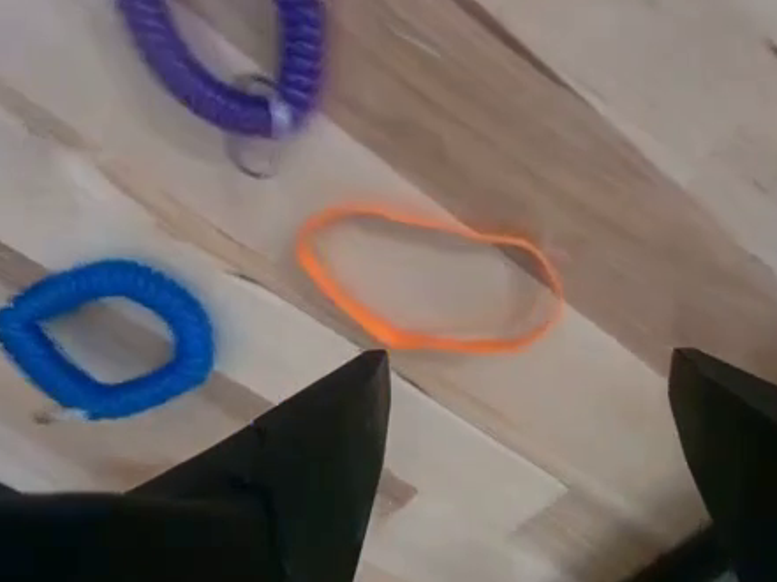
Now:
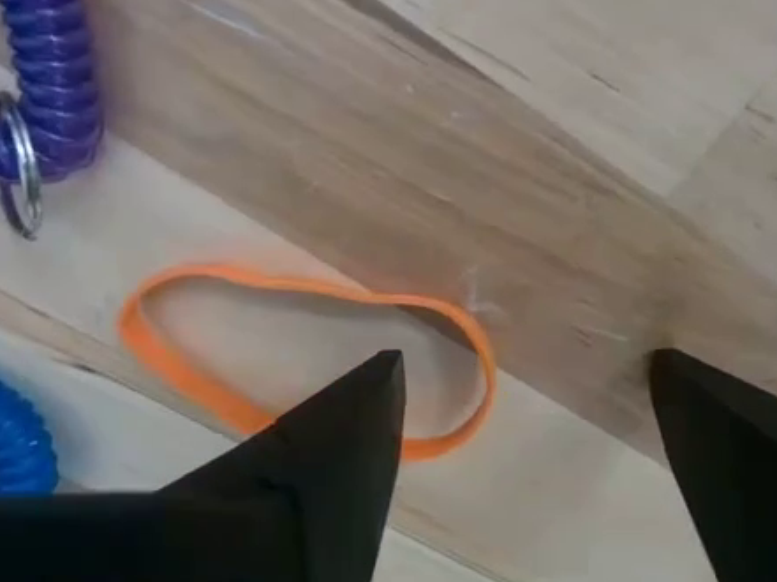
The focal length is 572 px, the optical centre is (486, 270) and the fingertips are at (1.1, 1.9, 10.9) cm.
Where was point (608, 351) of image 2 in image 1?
[633, 287]
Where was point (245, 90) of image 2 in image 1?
[419, 90]
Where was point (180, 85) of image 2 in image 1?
[374, 82]
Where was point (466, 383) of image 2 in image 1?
[527, 302]
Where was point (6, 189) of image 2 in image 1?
[232, 141]
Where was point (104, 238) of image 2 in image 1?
[294, 183]
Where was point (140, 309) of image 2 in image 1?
[307, 236]
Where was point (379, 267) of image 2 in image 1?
[486, 216]
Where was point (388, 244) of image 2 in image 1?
[495, 201]
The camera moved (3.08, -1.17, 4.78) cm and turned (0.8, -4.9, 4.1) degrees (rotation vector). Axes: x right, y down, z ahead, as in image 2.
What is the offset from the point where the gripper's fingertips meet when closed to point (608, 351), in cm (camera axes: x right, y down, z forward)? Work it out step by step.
Same point in image 1: (633, 287)
Lens distortion: small
Corrected for the turn = (633, 287) rotated by (-0.8, 4.9, -4.1) degrees = (688, 283)
Parallax in x = 688 - 608 = 80 px
Pixels from centre = 688 - 486 = 202 px
Depth = (focal length × move right - pixels from centre × move ahead) / parallax = (572 × 3.08 - 202 × 4.78) / 80 = (1761.76 - 965.56) / 80 = 796.2 / 80 = 10.0 cm
Right of the camera = (x - centre x) × depth / focal length = (608 - 486) × 10.0 / 572 = 2.1 cm
Down from the camera = (y - centre y) × depth / focal length = (351 - 270) × 10.0 / 572 = 1.4 cm
Offset = (right, down, depth) - fingertips = (2.1, 1.4, 10.0) - (1.1, 1.9, 10.9) = (1.0, -0.5, -0.9) cm
Between the fingers? yes
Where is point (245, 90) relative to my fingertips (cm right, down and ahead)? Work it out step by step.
Same point in image 1: (419, 90)
Lens distortion: small
Corrected for the turn = (419, 90) rotated by (-0.8, 4.9, -4.1) degrees = (456, 103)
Parallax in x = 456 - 245 = 211 px
Pixels from centre = 456 - 486 = -30 px
Depth = (focal length × move right - pixels from centre × move ahead) / parallax = (572 × 3.08 - (-30) × 4.78) / 211 = (1761.76 - (-143.4)) / 211 = 1905.16 / 211 = 9.0 cm
Right of the camera = (x - centre x) × depth / focal length = (245 - 486) × 9.0 / 572 = -3.8 cm
Down from the camera = (y - centre y) × depth / focal length = (90 - 270) × 9.0 / 572 = -2.8 cm
Offset = (right, down, depth) - fingertips = (-3.8, -2.8, 9.0) - (1.1, 1.9, 10.9) = (-4.9, -4.7, -1.9) cm
Between the fingers? no
